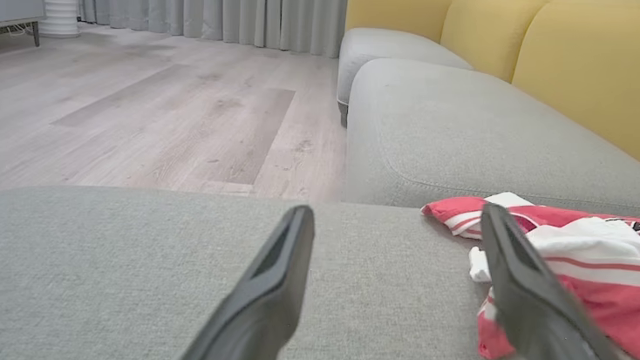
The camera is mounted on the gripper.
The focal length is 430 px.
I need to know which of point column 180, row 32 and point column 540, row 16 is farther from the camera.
point column 180, row 32
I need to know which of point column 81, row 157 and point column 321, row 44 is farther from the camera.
point column 321, row 44
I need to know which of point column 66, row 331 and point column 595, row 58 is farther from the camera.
point column 595, row 58
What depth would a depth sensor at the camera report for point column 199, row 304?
It's 27 centimetres away.
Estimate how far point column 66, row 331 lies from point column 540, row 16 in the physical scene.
They're about 160 centimetres apart.
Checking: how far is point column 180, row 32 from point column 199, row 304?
The distance is about 363 centimetres.
